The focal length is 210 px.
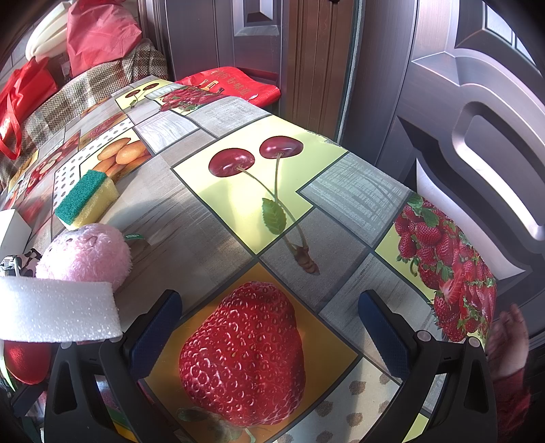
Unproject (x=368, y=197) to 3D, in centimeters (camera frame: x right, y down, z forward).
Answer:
(7.3, -2.5, 14.3)

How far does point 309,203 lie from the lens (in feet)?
0.465

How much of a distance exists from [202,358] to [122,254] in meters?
0.072

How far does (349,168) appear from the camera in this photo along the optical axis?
0.524ft

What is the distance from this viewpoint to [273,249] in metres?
0.125

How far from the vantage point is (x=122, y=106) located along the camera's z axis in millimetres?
291

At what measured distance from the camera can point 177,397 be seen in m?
0.077

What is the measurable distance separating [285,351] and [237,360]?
0.025 metres

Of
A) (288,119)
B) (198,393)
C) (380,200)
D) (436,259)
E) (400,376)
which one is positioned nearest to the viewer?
(400,376)

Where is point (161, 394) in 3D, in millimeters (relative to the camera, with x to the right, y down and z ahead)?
(-59, 89, 77)

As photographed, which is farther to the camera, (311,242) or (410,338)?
(311,242)

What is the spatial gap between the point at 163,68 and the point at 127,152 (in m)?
0.549

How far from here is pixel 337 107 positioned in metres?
0.268

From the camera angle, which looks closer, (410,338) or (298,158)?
(410,338)

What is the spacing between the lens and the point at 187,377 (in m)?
0.085

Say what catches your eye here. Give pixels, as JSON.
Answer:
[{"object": "pink plush", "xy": [85, 256]}]

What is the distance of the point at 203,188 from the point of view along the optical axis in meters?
0.155

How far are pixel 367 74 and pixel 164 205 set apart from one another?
39.4 centimetres
